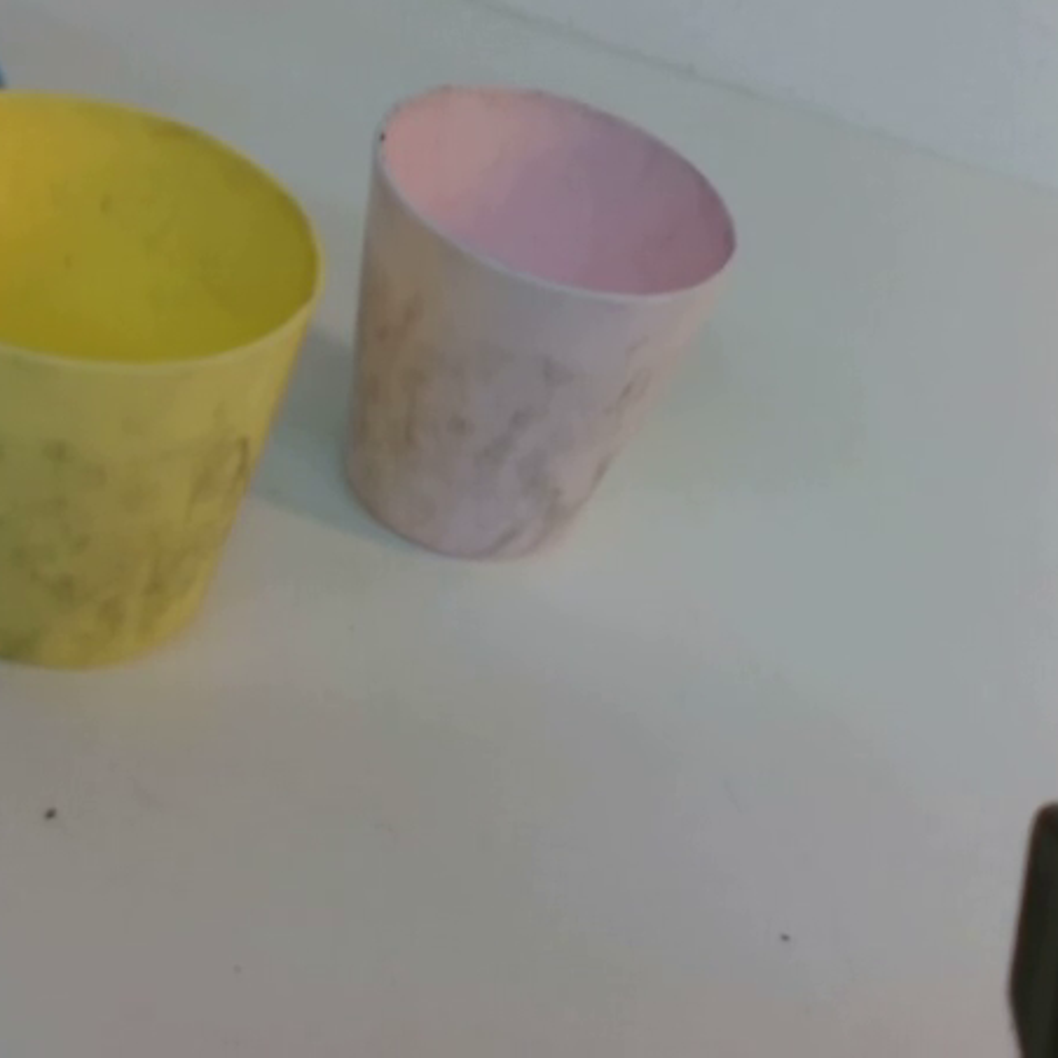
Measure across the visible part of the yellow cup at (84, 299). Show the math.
Real span ≈ 12.3 cm
Edges: (48, 94), (146, 652)
Span in the image = √((146 − 48)² + (652 − 94)²) = 567 px
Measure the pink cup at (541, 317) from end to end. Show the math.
Real span ≈ 12.0 cm
Edges: (514, 556), (566, 100)
Span in the image = √((566 − 514)² + (556 − 100)²) = 459 px
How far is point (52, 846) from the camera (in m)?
0.291
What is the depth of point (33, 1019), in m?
0.265
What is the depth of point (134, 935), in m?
0.282
